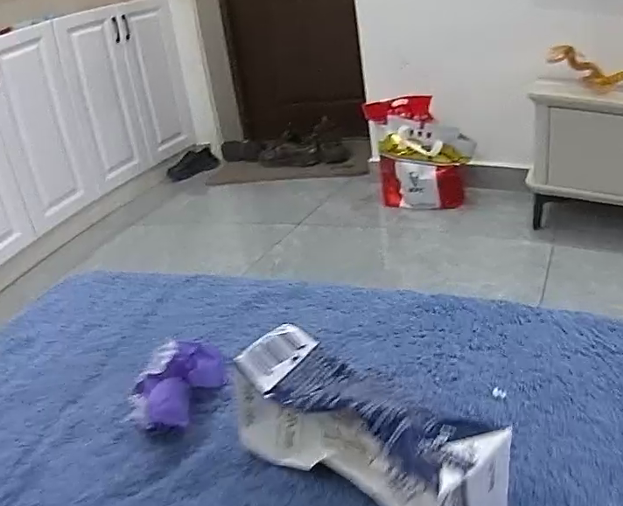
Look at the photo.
1. what's the real distance the crushed white-and-blue carton at pixel (374, 453) to the red bag at pixel (417, 155)
In feet, please. Reply in plain English.
The distance is about 5.0ft.
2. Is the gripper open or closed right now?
I can't tell, because no gripper fingers are visible in the photo.
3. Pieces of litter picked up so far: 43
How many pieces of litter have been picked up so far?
43 pieces of litter have been picked up so far.
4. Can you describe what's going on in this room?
A fluffy blue rug lies on a grey tiled floor with some crumpled packaging left on it. Behind it are white cabinets, a dark door with shoes on a mat, a red and white bag against the wall, and a pale cabinet with a curvy orange-yellow object on top.
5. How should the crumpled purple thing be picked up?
Pinch it gently around its bunched middle, since it looks light and easy to squash.
